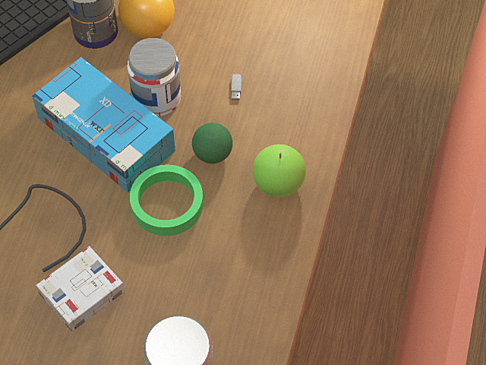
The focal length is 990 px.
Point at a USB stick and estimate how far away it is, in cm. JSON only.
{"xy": [236, 87], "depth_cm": 144.5}
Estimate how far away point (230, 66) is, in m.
1.48
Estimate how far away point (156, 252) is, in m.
1.31
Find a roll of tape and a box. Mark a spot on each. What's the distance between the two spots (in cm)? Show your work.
Roll of tape: at (160, 176), depth: about 136.0 cm
Box: at (80, 288), depth: about 125.6 cm
Offset across the image: about 16.9 cm
Depth offset = 136.0 - 125.6 = 10.4 cm
Distance = sqrt(offset across the image^2 + depth offset^2) = sqrt(16.9^2 + 10.4^2) = 19.8 cm
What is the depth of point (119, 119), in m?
1.36
